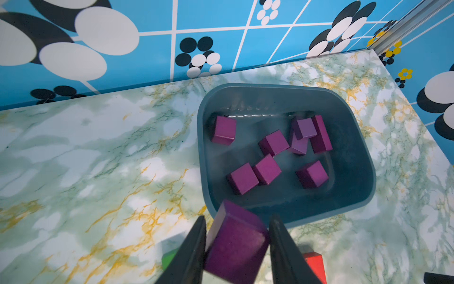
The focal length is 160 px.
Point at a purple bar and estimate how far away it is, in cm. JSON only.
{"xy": [226, 123], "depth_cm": 22.4}
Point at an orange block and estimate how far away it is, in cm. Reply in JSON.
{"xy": [312, 257], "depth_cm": 21.3}
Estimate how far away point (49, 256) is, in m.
0.153
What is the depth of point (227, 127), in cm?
22.3
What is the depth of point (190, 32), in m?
0.211
